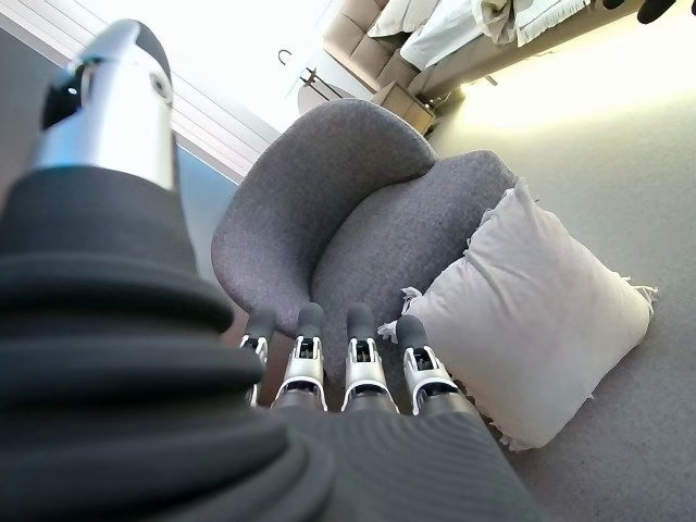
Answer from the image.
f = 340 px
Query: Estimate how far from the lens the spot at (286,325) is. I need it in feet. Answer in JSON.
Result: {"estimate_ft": 2.8}
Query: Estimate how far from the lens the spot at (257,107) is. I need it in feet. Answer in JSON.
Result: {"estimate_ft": 7.1}
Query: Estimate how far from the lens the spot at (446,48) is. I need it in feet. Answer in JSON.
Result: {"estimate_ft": 6.1}
